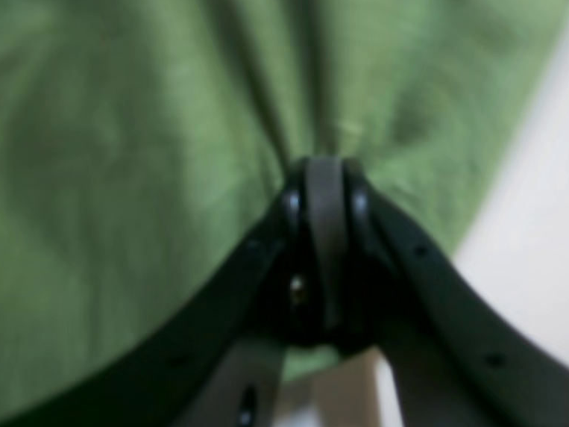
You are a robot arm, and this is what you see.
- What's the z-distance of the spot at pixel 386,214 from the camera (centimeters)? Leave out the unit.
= 9.1
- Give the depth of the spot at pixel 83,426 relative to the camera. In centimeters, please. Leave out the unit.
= 5.0
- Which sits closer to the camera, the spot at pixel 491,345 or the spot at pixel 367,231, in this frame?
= spot at pixel 491,345
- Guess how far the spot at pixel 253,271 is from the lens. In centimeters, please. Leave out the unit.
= 8.0
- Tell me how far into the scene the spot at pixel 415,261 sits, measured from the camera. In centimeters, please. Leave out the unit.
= 7.7
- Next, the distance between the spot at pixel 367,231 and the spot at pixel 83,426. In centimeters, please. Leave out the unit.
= 6.1
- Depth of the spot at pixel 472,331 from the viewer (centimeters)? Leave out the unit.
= 5.9
